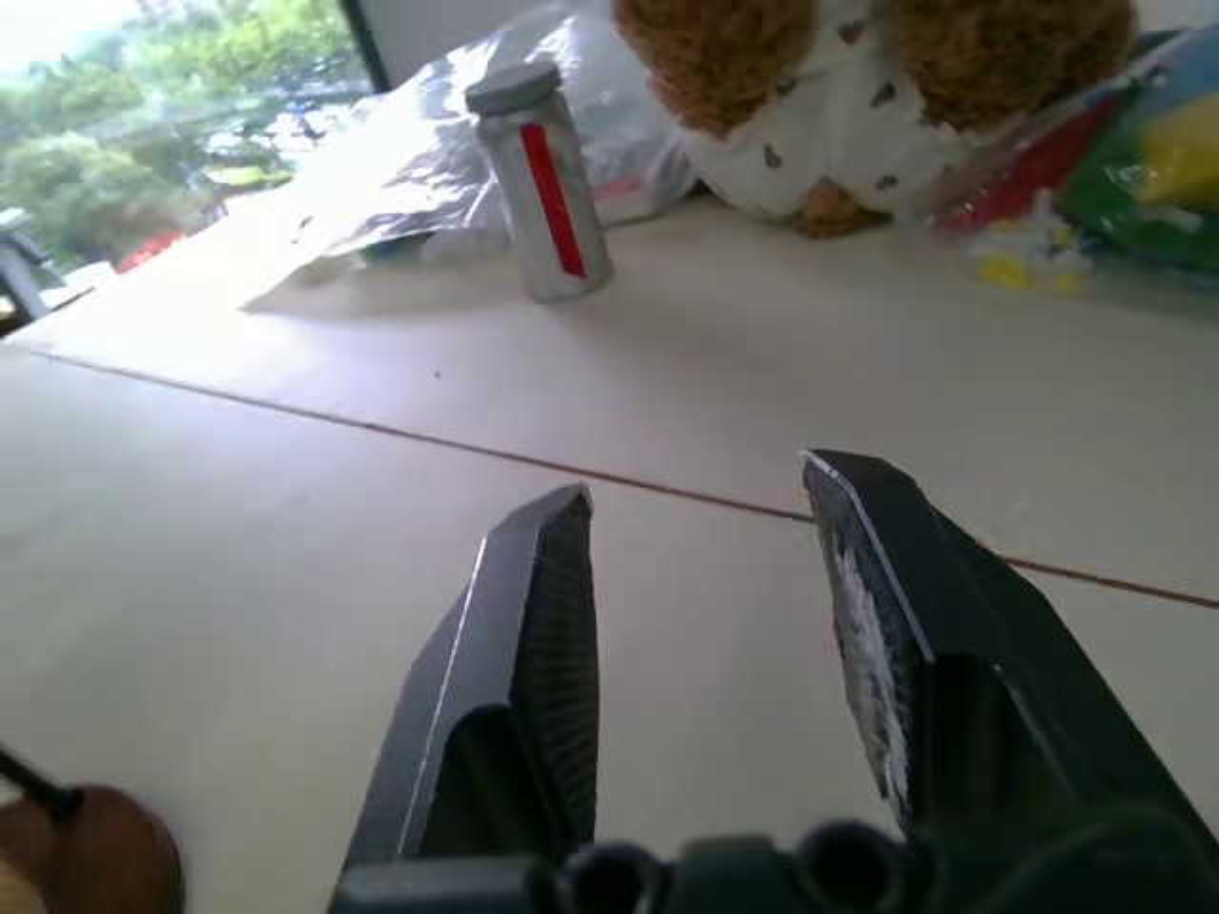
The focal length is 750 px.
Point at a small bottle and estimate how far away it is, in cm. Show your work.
Position in the image: (526, 128)
Edges: (503, 194), (583, 169)
Size in the image = sqrt((583 - 503)**2 + (194 - 169)**2) = 84 px
True size ~ 4.3 cm
Distance from the camera = focal length * true size / size in the image = 750 * 4.3 / 84 = 38.4 cm
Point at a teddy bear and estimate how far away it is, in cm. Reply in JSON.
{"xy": [823, 113], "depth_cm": 33.1}
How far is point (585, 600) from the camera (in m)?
0.09
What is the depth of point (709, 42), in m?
0.31
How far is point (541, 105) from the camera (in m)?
0.37
